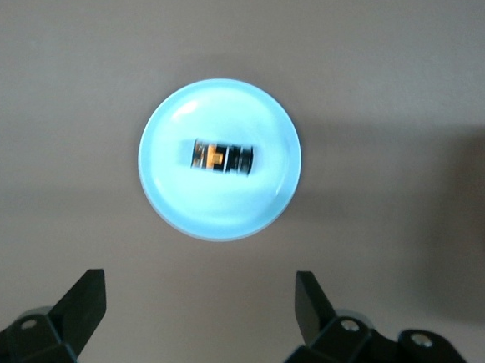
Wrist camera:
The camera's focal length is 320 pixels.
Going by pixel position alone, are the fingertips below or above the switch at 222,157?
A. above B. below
B. below
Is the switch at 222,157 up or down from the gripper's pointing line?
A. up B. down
A. up
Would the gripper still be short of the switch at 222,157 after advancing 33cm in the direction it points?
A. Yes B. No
B. No
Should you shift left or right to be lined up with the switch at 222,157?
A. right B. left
A. right
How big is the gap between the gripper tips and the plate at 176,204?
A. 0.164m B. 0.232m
B. 0.232m
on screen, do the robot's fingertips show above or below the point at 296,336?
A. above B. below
A. above
